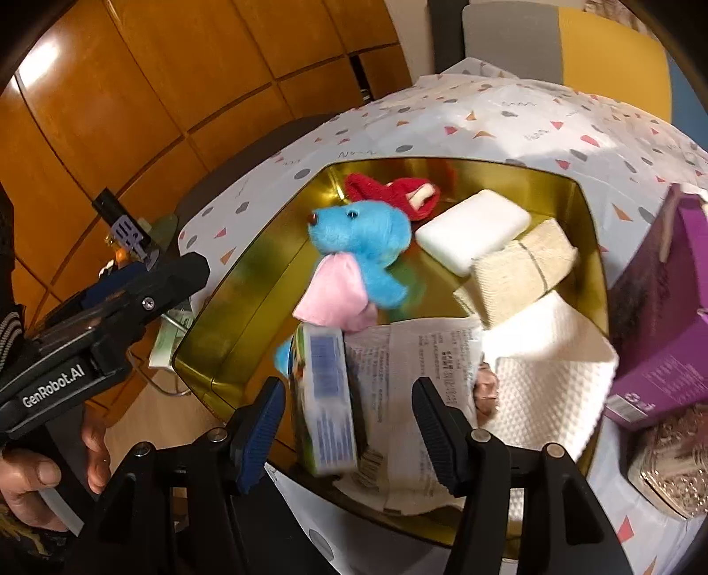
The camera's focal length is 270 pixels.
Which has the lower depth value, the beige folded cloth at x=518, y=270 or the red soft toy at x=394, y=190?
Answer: The beige folded cloth
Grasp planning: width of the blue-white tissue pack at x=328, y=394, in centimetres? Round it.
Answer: 3 cm
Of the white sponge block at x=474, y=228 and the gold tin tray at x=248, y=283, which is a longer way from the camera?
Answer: The gold tin tray
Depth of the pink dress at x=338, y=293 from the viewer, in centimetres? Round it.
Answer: 19 cm
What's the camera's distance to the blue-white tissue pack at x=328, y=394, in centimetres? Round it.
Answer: 13 cm
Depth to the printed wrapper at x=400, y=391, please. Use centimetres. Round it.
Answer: 13 cm
